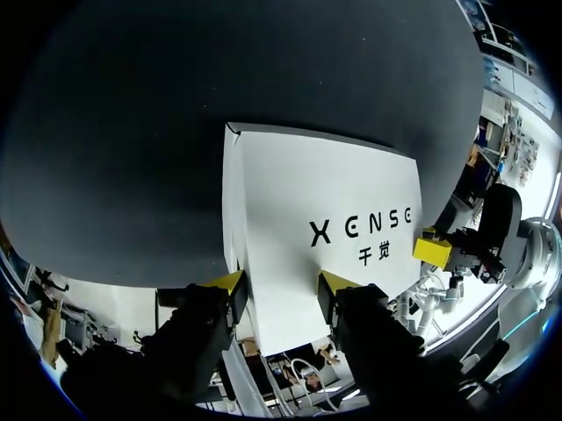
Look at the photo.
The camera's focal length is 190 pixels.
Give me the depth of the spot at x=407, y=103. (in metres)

0.167 metres.

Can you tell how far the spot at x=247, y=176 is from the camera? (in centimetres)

10.4 centimetres.

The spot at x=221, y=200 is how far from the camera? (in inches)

6.3 inches.

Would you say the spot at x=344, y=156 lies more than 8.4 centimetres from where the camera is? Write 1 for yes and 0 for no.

1

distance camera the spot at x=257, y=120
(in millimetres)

132 millimetres.

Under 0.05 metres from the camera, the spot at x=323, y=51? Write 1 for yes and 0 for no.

0

